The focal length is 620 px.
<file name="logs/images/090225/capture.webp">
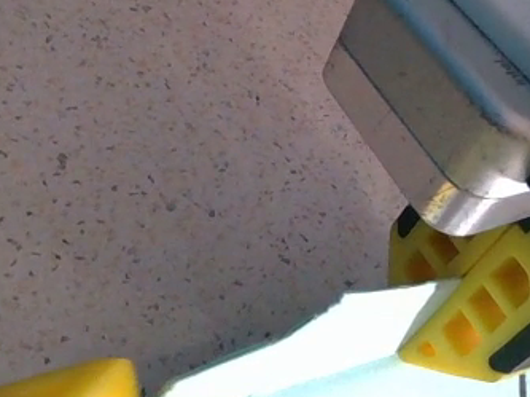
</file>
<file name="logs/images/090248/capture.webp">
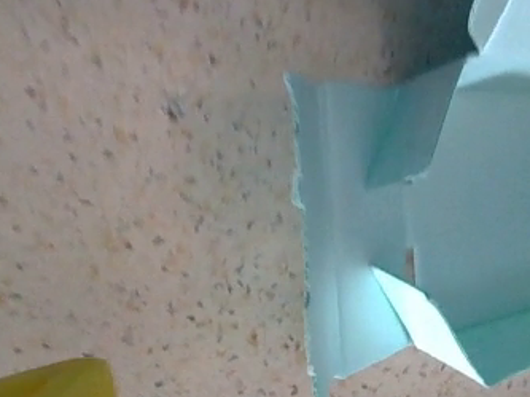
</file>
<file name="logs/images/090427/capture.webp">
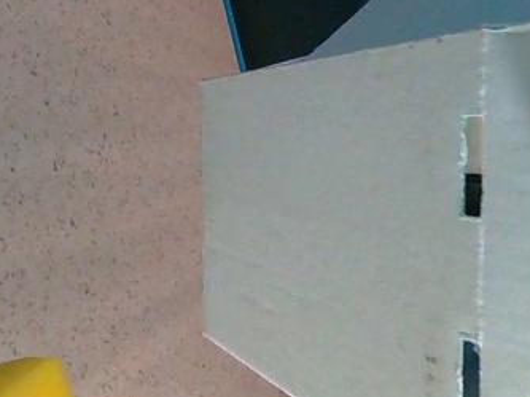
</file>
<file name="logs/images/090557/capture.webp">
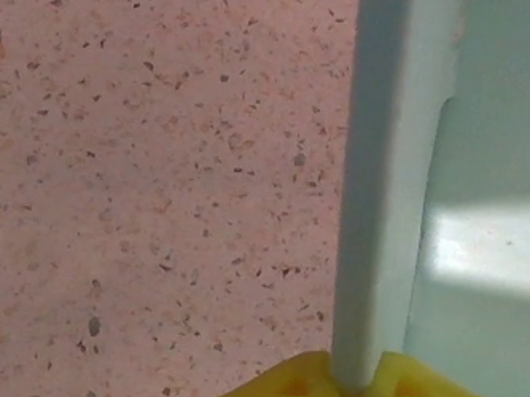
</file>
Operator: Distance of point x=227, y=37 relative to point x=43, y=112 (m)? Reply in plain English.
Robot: The vector from point x=43, y=112 to point x=227, y=37 has a length of 0.067 metres.
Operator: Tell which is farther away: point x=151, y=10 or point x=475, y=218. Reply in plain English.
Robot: Looking at point x=151, y=10 and point x=475, y=218, the one further back is point x=151, y=10.
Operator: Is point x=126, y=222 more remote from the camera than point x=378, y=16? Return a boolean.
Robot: True
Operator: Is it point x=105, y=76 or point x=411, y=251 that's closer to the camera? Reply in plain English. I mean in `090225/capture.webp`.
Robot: Looking at point x=105, y=76 and point x=411, y=251, the camera sits closer to point x=411, y=251.
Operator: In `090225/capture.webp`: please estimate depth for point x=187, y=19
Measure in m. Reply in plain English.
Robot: Looking through the camera, point x=187, y=19 is about 0.318 metres away.
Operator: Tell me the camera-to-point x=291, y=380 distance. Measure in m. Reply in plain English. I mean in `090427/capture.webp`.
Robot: Point x=291, y=380 sits 0.205 metres from the camera.
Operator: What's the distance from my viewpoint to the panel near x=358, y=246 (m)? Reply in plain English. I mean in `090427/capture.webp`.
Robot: Measured from the camera, the panel near x=358, y=246 is 0.174 metres away.
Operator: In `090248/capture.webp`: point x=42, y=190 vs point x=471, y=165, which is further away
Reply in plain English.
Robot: Comparing how far point x=42, y=190 and point x=471, y=165 are from the camera, the farther is point x=471, y=165.
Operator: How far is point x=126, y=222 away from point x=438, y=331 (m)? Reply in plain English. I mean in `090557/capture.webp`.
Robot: In the real scene, point x=126, y=222 and point x=438, y=331 are separated by 0.119 metres, point to point.
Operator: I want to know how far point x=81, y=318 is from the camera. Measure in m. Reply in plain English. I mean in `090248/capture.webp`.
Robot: The depth of point x=81, y=318 is 0.186 metres.
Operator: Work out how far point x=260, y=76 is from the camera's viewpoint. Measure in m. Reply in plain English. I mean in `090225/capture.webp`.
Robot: The camera sees point x=260, y=76 at a depth of 0.320 metres.
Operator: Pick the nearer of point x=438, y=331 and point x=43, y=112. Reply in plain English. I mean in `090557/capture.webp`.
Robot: Of the two, point x=438, y=331 and point x=43, y=112, the one nearest the camera is point x=438, y=331.
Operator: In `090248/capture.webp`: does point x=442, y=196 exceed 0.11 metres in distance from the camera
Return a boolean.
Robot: True
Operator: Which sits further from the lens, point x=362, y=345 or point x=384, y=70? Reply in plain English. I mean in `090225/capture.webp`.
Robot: For point x=384, y=70 versus point x=362, y=345, the deeper object is point x=362, y=345.
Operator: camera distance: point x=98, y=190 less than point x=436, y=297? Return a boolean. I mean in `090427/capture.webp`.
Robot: False
